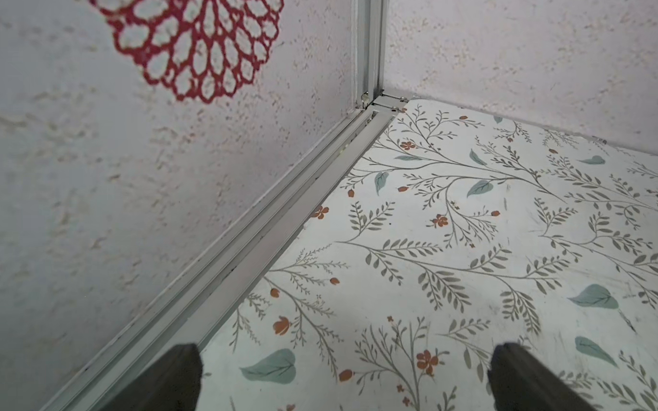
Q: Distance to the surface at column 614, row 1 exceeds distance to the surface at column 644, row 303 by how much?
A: 72 millimeters
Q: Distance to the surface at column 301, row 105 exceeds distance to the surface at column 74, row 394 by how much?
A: 152 millimeters
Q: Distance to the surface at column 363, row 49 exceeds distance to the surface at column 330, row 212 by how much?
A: 143 millimeters
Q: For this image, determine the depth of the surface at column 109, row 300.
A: 262 millimeters
